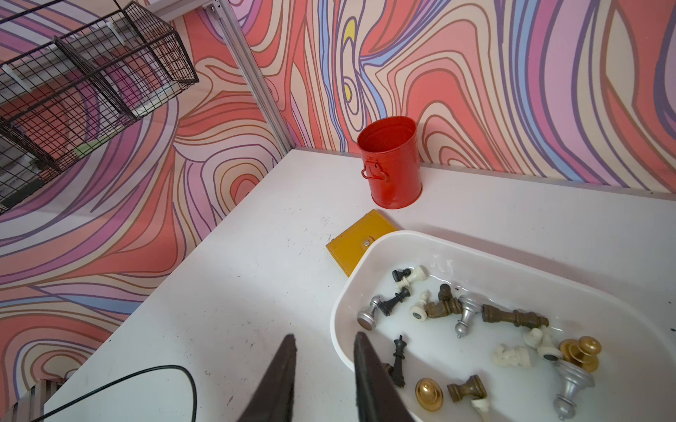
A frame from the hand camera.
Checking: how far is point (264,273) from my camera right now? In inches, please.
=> I'd say 17.3 in.
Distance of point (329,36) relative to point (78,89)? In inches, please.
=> I'd say 17.7 in.
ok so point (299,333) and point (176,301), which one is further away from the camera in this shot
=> That would be point (176,301).
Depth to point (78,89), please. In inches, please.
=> About 15.8 in from the camera.
